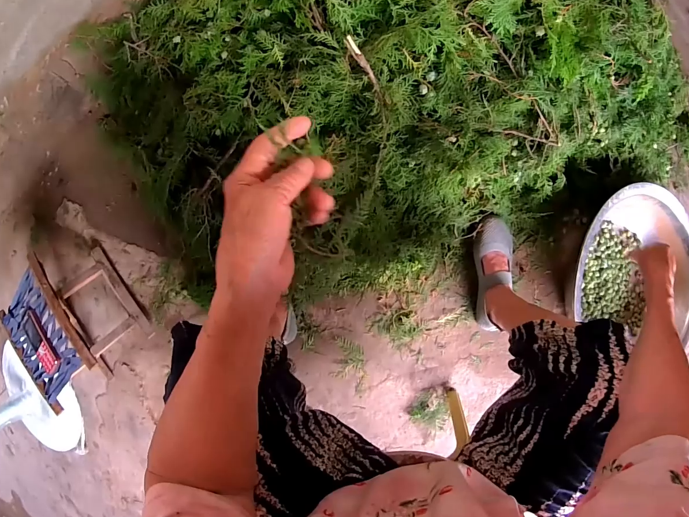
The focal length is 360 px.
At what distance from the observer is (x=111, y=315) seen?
75.5 centimetres

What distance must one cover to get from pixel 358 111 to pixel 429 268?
35.3 cm

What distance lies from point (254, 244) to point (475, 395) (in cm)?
68.5

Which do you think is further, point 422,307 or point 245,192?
point 422,307

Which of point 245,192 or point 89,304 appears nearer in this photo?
point 245,192

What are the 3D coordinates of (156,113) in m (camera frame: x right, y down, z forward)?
(-0.338, -0.254, 0.529)

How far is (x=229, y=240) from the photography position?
0.230m

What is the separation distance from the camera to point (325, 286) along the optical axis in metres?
0.723

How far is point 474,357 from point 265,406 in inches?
20.65

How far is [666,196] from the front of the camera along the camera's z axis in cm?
53.9

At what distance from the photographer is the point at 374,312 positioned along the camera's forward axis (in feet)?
2.362

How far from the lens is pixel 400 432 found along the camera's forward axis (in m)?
0.726

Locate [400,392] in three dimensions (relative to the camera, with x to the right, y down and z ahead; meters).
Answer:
(0.118, 0.289, 0.721)

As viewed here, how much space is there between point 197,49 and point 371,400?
0.757 m

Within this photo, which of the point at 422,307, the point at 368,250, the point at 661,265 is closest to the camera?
the point at 661,265

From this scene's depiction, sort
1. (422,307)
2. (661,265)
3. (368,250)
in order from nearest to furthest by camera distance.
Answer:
(661,265), (368,250), (422,307)

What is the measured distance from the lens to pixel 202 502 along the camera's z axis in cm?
21.2

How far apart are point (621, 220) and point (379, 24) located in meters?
0.734

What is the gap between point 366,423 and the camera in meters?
0.730

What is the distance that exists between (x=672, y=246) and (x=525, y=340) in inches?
21.95

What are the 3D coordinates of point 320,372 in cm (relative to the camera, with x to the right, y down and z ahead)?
(-5.4, 24.1, 72.8)

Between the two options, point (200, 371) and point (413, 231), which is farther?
point (413, 231)

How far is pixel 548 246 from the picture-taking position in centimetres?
70.1
